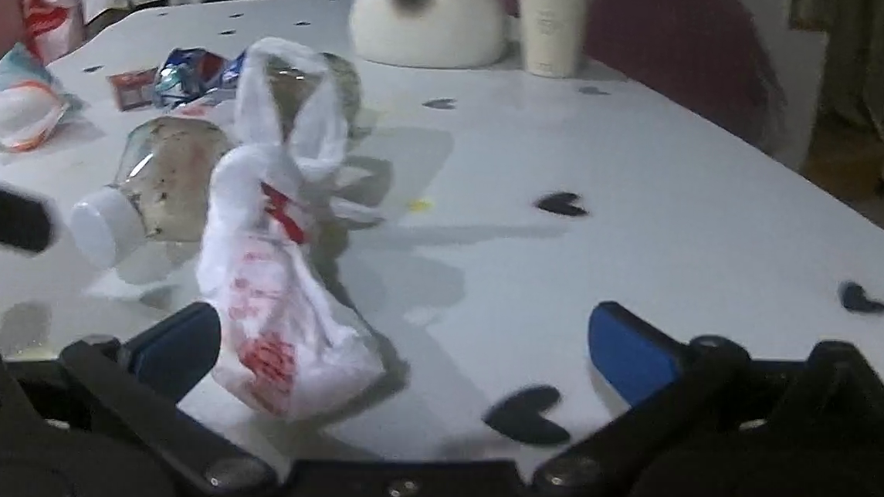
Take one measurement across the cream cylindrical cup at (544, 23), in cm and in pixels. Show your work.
Actual size ≈ 6.5 cm
Edges: (520, 23), (586, 23)
Size in the image = 586 − 520 = 66 px
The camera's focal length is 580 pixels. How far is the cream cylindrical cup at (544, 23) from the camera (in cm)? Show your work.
Distance = focal length × actual size / size in the image = 580 × 6.5 / 66 = 57.1 cm
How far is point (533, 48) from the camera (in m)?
0.556
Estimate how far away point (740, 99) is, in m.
1.426
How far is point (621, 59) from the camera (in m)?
1.295
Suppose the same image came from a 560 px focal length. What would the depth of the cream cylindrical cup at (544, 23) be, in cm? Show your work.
Distance = focal length × actual size / size in the image = 560 × 6.5 / 66 = 55.2 cm
